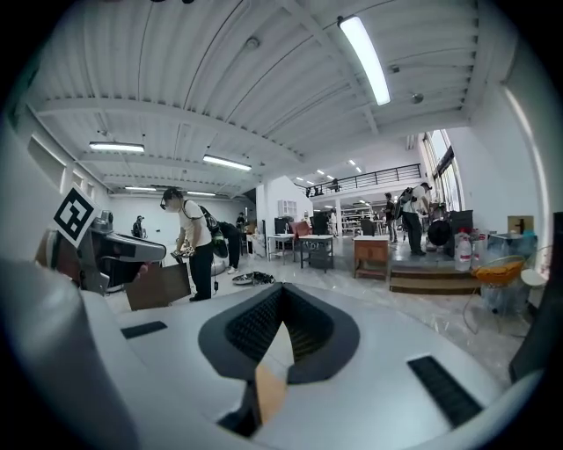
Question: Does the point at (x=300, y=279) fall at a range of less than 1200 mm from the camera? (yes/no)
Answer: no

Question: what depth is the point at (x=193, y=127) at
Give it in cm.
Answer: 178.0 cm

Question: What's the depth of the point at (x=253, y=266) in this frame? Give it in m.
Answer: 3.366 m

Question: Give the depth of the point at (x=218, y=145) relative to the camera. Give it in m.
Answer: 2.517 m

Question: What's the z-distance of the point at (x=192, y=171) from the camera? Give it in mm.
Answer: 3563 mm

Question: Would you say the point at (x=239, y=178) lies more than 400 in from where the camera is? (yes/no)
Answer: no

